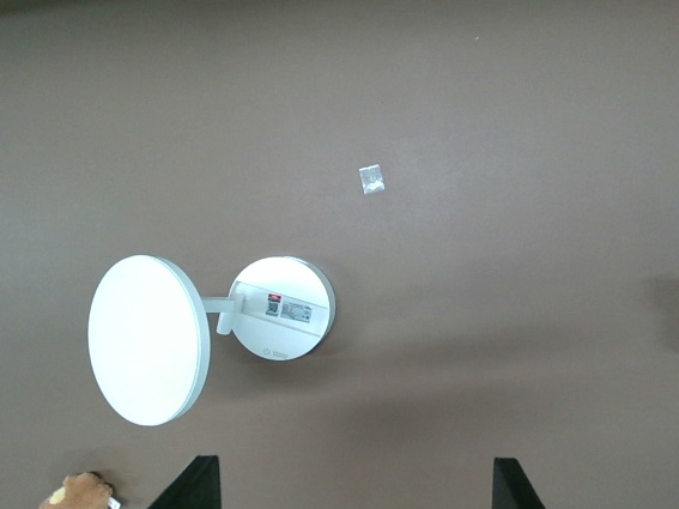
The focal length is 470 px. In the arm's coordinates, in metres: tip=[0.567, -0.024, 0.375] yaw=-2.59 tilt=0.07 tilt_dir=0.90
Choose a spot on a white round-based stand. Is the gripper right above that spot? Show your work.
White round-based stand: at (277, 307)
Spot straight below the gripper: (400, 308)
Offset right in the picture ≈ -0.139 m
Offset up in the picture ≈ 0.007 m
Picture right, in the arm's axes = (cos(yaw), sin(yaw)) = (cos(-2.59), sin(-2.59)) = (-0.852, -0.524)
Picture up, in the arm's axes = (-sin(yaw), cos(yaw)) = (0.524, -0.852)
Move = offset right × picture right + offset up × picture up = -0.139 × (-0.852, -0.524) + 0.007 × (0.524, -0.852) = (0.122, 0.067) m
Goal = tip + move = (0.567, -0.024) + (0.122, 0.067) = (0.689, 0.043) m
Length of the move = √(0.122² + 0.067²) = 0.139 m
Lined up (within 0.02 m)? 0.139 ≥ 0.02, so no
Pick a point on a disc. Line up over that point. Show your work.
Disc: at (146, 340)
Spot straight below the gripper: (400, 308)
Offset right in the picture ≈ -0.163 m
Offset up in the picture ≈ 0.015 m (measured in the arm's xy plane; from this camera angle, the point appears below the landing spot)
Picture right, in the arm's axes = (cos(yaw), sin(yaw)) = (cos(-2.59), sin(-2.59)) = (-0.852, -0.524)
Picture up, in the arm's axes = (-sin(yaw), cos(yaw)) = (0.524, -0.852)
Move = offset right × picture right + offset up × picture up = -0.163 × (-0.852, -0.524) + 0.015 × (0.524, -0.852) = (0.147, 0.073) m
Goal = tip + move = (0.567, -0.024) + (0.147, 0.073) = (0.714, 0.049) m
Length of the move = √(0.147² + 0.073²) = 0.164 m
Lined up before moving (within 0.02 m)? 0.164 ≥ 0.02, so no
